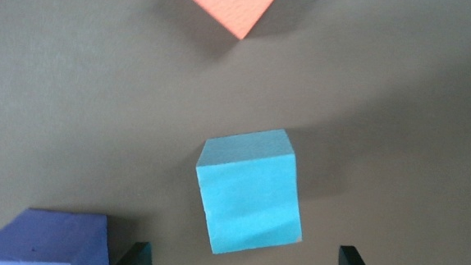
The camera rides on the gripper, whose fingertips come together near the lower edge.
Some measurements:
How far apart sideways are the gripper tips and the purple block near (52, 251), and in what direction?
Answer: 0.13 m to the left
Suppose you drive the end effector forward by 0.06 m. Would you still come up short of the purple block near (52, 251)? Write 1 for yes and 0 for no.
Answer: 0
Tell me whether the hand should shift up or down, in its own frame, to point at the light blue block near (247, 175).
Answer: up
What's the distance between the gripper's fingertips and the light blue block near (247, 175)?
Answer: 0.05 m
